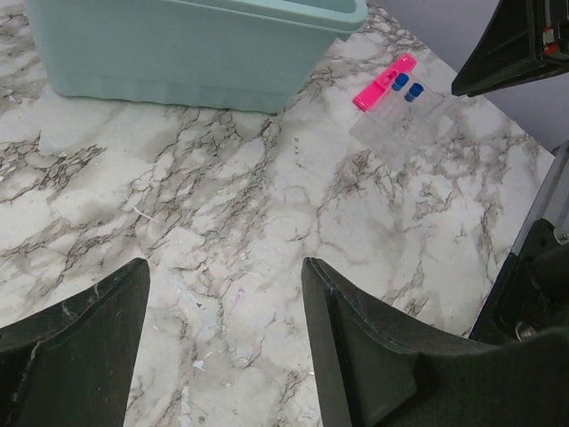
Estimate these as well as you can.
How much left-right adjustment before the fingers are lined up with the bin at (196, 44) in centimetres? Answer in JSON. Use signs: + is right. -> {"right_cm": -3.3}
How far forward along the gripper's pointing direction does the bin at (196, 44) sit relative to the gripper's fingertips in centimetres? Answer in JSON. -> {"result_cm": 23.9}
